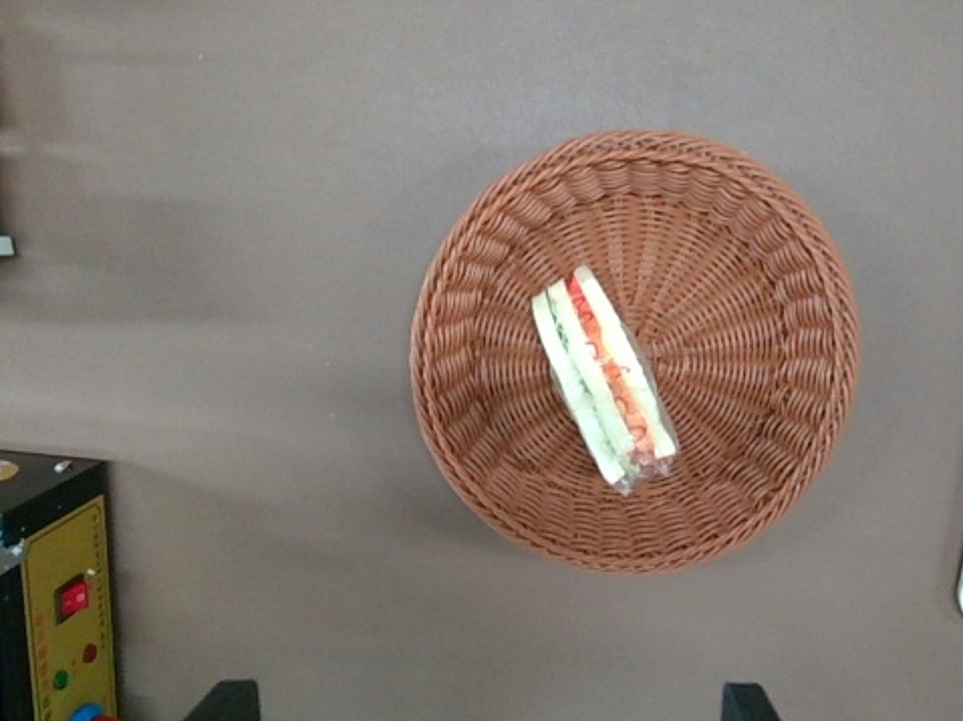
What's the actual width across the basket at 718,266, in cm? 29.1 centimetres
